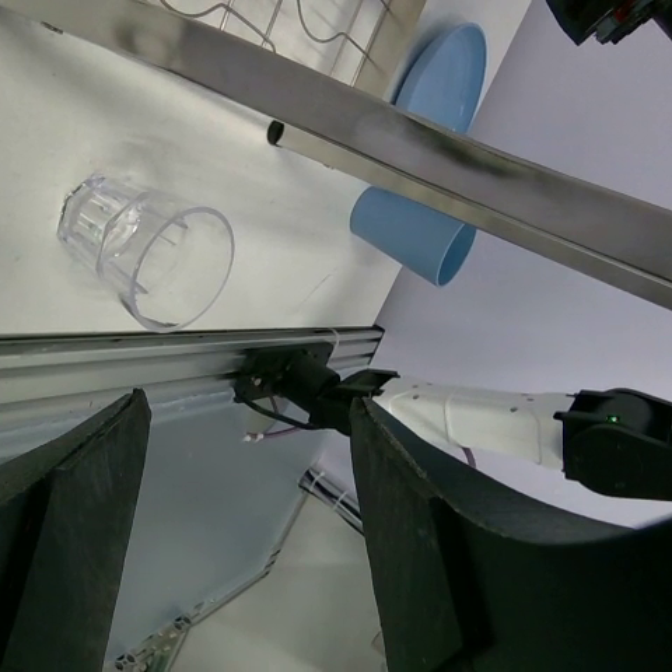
lateral move to align with the metal rail @ column 655, row 252 = Right: 123 mm.
TCP to the metal rail @ column 655, row 252 along tool axis = 46 mm.
